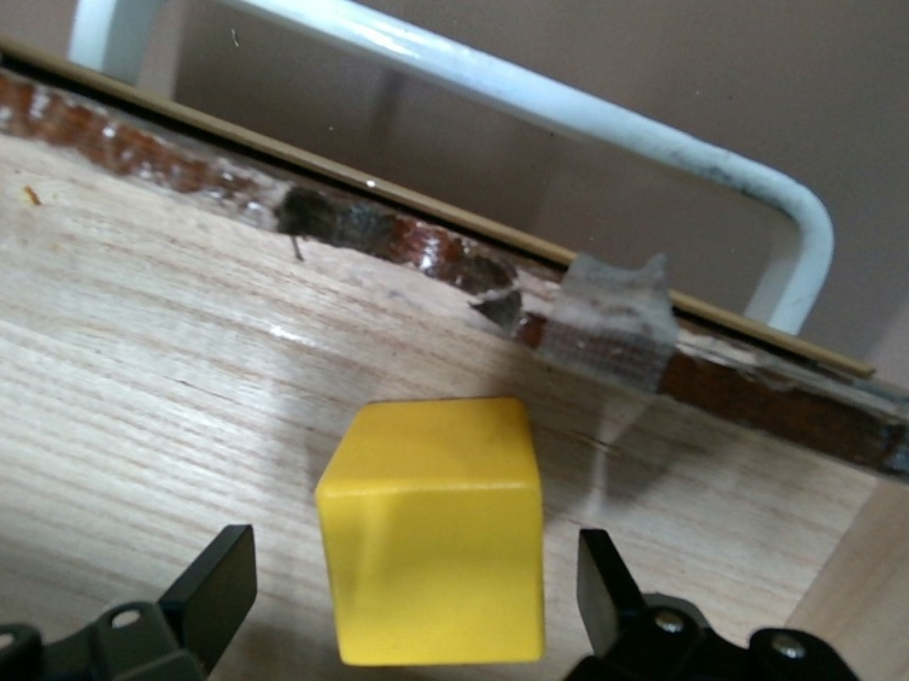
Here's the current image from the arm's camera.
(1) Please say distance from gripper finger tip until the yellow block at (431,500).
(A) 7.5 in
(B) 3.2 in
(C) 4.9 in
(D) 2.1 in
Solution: (D)
